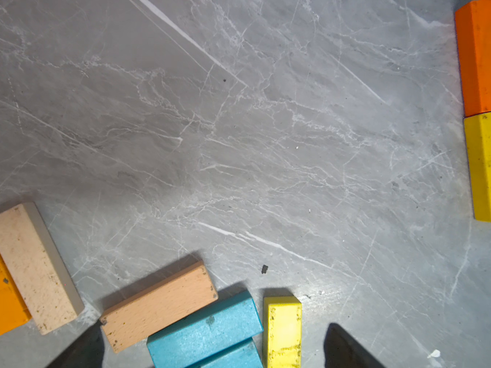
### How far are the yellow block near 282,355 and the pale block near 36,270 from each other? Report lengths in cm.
A straight line from the yellow block near 282,355 to the pale block near 36,270 would be 20.1 cm long.

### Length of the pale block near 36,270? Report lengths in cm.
The estimated length of the pale block near 36,270 is 8.8 cm.

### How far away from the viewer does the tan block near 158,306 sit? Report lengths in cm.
From where the picture was taken, the tan block near 158,306 is about 18.8 cm away.

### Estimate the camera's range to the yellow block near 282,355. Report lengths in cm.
The distance from the camera to the yellow block near 282,355 is 20.2 cm.

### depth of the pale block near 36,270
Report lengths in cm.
In this image, the depth of the pale block near 36,270 is roughly 17.8 cm.

